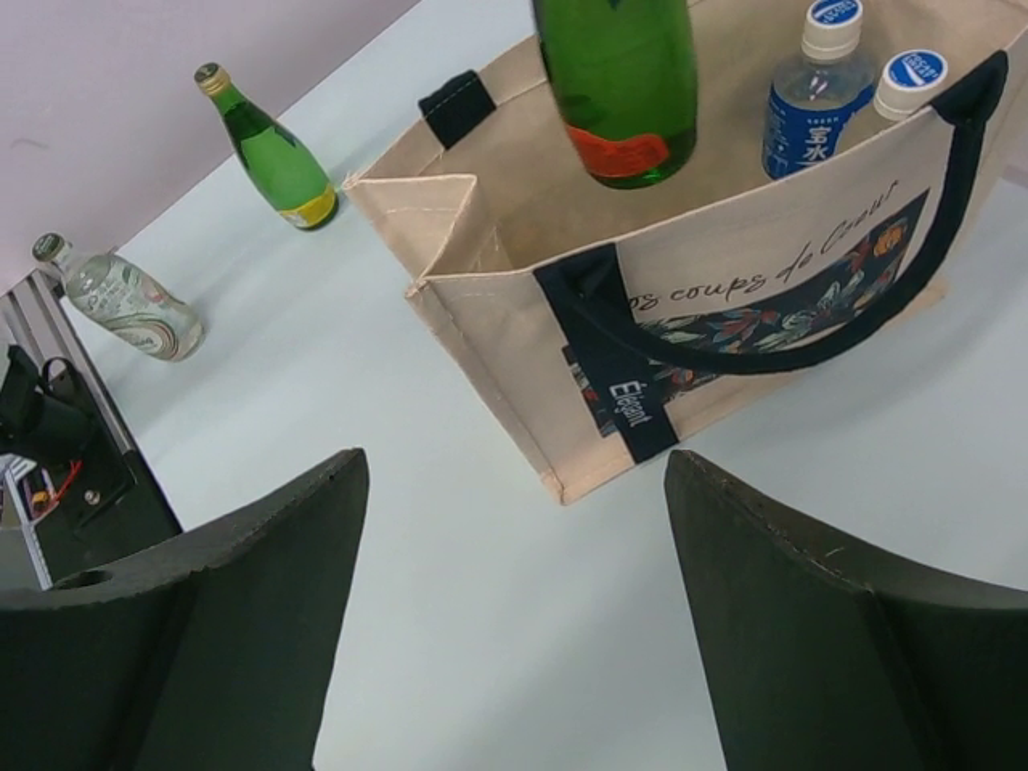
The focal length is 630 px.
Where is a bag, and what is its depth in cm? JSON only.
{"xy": [612, 320], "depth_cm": 29.8}
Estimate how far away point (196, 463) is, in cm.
59.9
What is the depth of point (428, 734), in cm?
43.6
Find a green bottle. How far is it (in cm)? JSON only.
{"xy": [619, 57], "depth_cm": 26.5}
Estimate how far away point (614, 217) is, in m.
0.47
